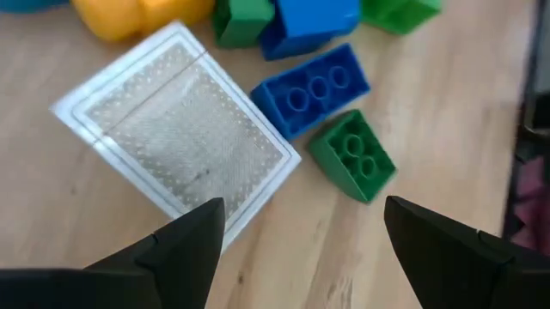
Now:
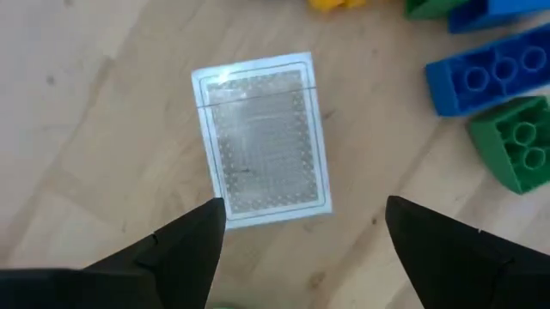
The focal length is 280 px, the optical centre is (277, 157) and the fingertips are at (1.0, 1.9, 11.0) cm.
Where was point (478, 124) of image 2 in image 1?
[315, 144]
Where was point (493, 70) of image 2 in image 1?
[310, 90]
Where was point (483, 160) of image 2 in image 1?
[330, 179]
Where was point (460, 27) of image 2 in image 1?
[271, 53]
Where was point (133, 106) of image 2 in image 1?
out of view
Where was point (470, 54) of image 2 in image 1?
[285, 76]
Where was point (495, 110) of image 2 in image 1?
[324, 128]
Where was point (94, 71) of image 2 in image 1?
out of view
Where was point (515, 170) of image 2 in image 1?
[356, 181]
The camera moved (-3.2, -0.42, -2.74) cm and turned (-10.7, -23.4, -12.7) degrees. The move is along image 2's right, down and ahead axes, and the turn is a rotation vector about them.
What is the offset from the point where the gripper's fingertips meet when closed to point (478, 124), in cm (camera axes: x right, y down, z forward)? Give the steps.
Match in image 1: (315, 144)
Lens distortion: small, but the point shifts too little to triangulate reliably
Depth by eye: about 16.9 cm
Right of the camera: about 12.3 cm
Down from the camera: about -2.0 cm
Offset = (right, down, depth) - fingertips = (12.3, -2.0, 16.9) - (1.0, 1.9, 11.0) = (11.3, -3.9, 5.9) cm
If I closed now, would that point be between the fingertips? no
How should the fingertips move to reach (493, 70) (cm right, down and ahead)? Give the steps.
Match in image 1: (310, 90)
Lens distortion: small
With the camera's turn undone = (310, 90) rotated by (10.7, 23.4, 12.7) degrees = (472, 40)
Disparity in y = 40 - 70 = -30 px
Pixels from centre = 40 - 157 = -117 px
Depth = (focal length * move down - pixels from centre * move ahead) / disparity = (280 * (-0.42) - (-117) * (-2.74)) / (-30) = (-117.6 - 320.58) / (-30) = -438.18 / (-30) = 14.6 cm
Right of the camera: about 11.5 cm
Down from the camera: about -4.6 cm
Offset = (right, down, depth) - fingertips = (11.5, -4.6, 14.6) - (1.0, 1.9, 11.0) = (10.5, -6.5, 3.6) cm
If I closed now, would that point be between the fingertips? no
